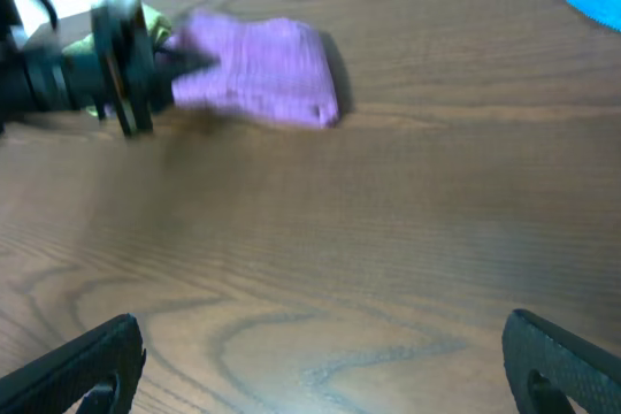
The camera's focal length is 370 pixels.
How big a vertical shift, in the gripper frame, aims the gripper at the purple cloth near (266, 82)?
(A) 3.0 cm up (B) 3.0 cm down
Answer: A
In gripper-forward terms, how far away is the purple cloth from the tips?
(A) 30.8 cm (B) 18.0 cm
Answer: A
In this wrist-cam shot, is the purple cloth on the left or the right side of the fingers?
(A) left (B) right
Answer: A
